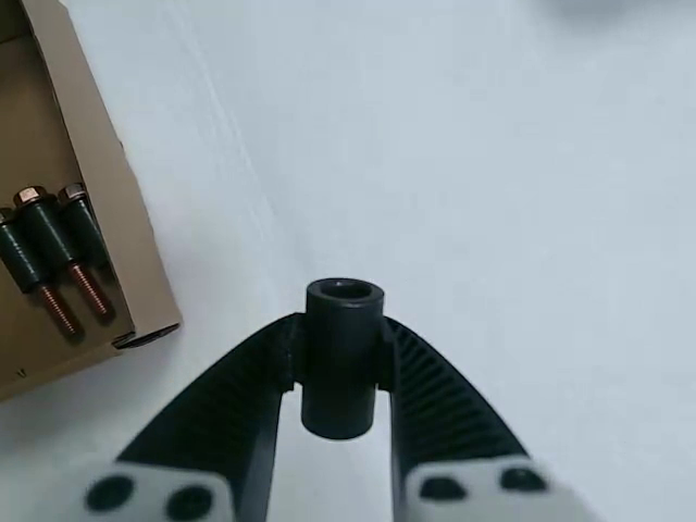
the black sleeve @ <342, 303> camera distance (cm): 12
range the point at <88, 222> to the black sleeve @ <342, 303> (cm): 18
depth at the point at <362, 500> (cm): 25
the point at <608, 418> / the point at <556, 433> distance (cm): 3
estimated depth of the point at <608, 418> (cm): 25
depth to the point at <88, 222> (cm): 24
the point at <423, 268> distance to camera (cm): 25
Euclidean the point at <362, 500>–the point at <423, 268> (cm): 12
